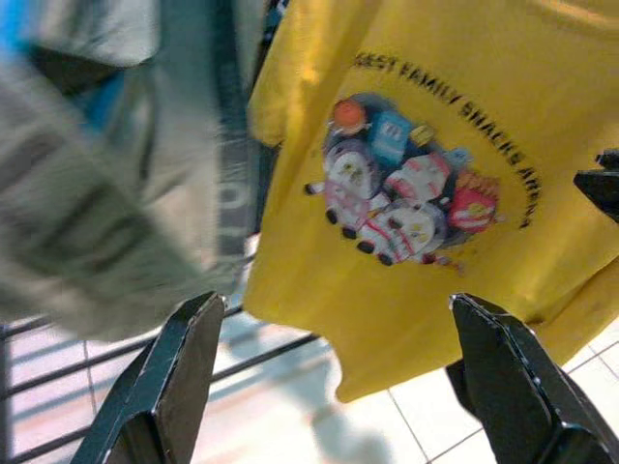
Estimate the distance from the camera to the point at (347, 248). Roughly is fine. about 51 cm
Distance of the point at (230, 346) from camera < 200 cm? yes
How far away from the viewer does the point at (447, 267) sit? Roughly is fine. about 44 cm
what's the real distance the point at (433, 57) to the point at (80, 368)
Roughly is fine. about 84 cm
Distance between the point at (447, 267) and the point at (347, 248) please
Roughly is fine. about 13 cm
